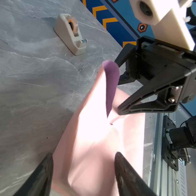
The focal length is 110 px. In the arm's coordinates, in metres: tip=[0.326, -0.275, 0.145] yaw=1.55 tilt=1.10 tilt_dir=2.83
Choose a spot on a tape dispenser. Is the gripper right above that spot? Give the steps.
Tape dispenser: pixel (71, 33)
Spot straight below the gripper: (46, 165)
Offset right in the picture ≈ 0.008 m
Offset up in the picture ≈ 0.321 m
Picture right, in the arm's axes = (cos(yaw), sin(yaw)) = (cos(1.55), sin(1.55)) = (0.021, 1.000)
Picture up, in the arm's axes = (-sin(yaw), cos(yaw)) = (-1.000, 0.021)
Move = offset right · picture right + offset up · picture up = 0.008 · (0.021, 1.000) + 0.321 · (-1.000, 0.021) = (-0.321, 0.015) m
New position = tip + move = (0.326, -0.275) + (-0.321, 0.015) = (0.005, -0.260) m
Distance to move = √((-0.321)² + 0.015²) = 0.321 m
Lined up (within 0.02 m)? 0.321 ≥ 0.02, so no
